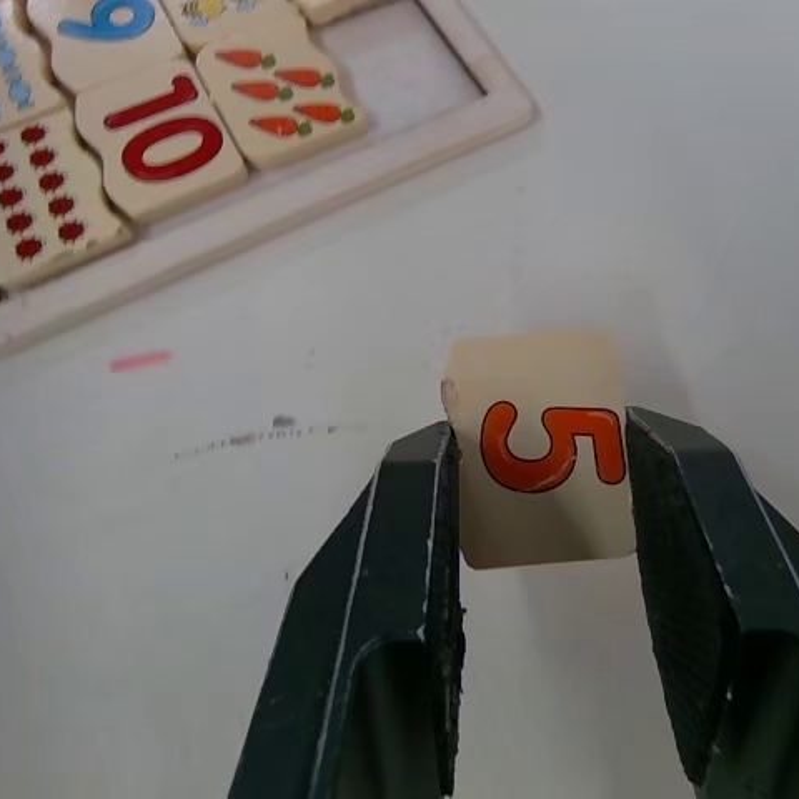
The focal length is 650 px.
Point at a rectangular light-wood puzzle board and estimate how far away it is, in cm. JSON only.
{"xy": [114, 170], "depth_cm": 13.4}
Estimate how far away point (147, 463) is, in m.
0.12
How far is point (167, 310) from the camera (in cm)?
12.9
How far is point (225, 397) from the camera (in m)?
0.12
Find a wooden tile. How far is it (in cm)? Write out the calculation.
Location: (158, 133)
Edges: (103, 165), (216, 115)
Apparent span = √((216 − 103)² + (165 − 115)²) = 124 px
Actual span ≈ 2.6 cm
Distance from the camera = focal length × actual span / apparent span = 650 × 2.6 / 124 = 13.6 cm
